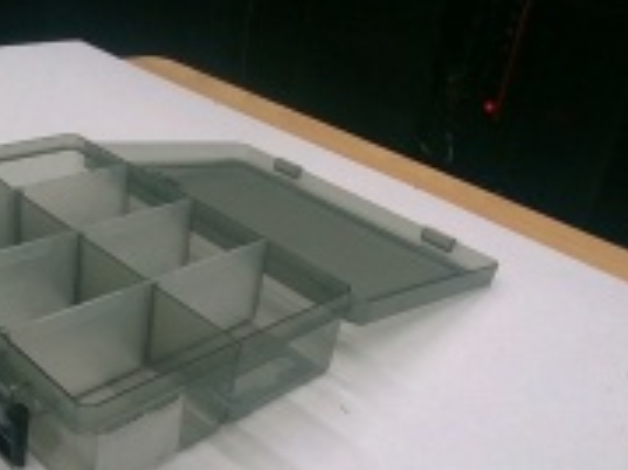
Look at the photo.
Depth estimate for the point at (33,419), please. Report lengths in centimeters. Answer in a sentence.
Looking through the camera, the point at (33,419) is about 24 centimeters away.

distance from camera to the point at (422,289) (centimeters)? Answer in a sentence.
Judging by eye, the point at (422,289) is 37 centimeters from the camera.

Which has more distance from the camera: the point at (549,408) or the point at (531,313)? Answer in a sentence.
Between the point at (531,313) and the point at (549,408), the one lying at greater depth is the point at (531,313).

